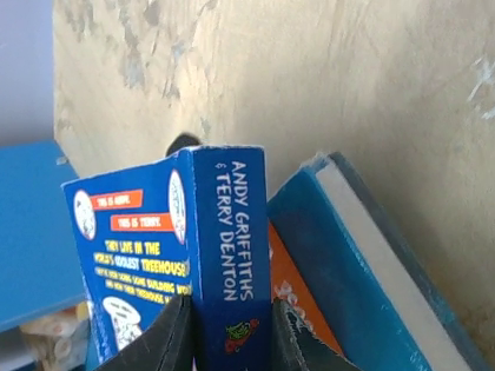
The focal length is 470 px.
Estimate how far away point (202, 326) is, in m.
0.12
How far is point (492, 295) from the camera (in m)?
0.17
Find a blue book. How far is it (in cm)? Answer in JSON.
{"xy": [391, 322], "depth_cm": 15.2}
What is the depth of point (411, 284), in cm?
16.0
